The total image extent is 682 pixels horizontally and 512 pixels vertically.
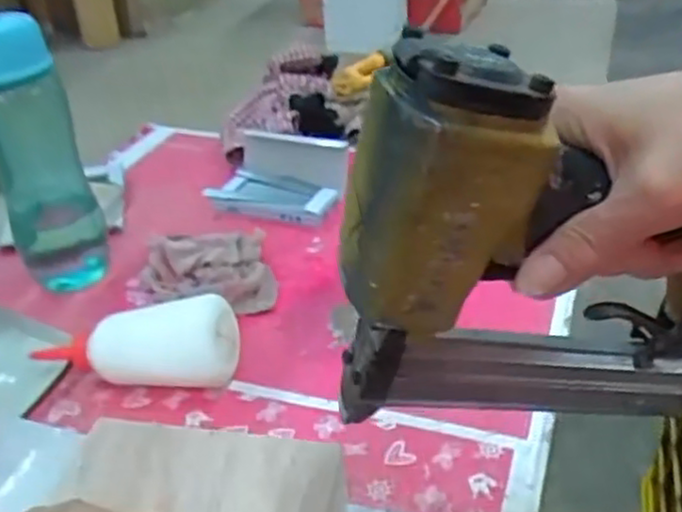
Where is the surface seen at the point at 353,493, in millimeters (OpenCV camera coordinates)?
(8, 145, 445)

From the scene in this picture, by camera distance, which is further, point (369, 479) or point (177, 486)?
point (369, 479)

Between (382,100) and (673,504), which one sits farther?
(673,504)

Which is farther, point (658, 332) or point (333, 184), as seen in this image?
point (333, 184)

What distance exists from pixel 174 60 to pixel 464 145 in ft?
3.963

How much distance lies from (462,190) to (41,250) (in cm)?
54.2

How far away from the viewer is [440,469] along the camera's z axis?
0.452 metres

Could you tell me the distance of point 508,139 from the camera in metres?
0.245

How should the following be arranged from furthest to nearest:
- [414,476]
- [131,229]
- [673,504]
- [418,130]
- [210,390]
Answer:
[673,504]
[131,229]
[210,390]
[414,476]
[418,130]

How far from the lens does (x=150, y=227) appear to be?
0.752m

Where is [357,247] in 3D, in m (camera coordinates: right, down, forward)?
(0.006, -0.003, 0.279)

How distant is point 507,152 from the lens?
0.246 meters

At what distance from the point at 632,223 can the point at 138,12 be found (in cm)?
125.2

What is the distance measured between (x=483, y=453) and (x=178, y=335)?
22.2 centimetres

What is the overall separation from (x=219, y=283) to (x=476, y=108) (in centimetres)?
40.2

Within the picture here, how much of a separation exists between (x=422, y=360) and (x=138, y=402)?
0.288m

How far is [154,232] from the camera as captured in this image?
0.734 m

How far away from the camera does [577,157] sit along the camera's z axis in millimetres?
285

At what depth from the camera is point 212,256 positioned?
63.4 centimetres

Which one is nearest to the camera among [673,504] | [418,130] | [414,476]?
[418,130]

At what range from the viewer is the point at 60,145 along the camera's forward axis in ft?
2.047

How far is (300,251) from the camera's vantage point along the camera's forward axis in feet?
2.255

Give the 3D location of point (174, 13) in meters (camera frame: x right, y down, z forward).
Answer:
(-0.334, -0.487, 1.467)
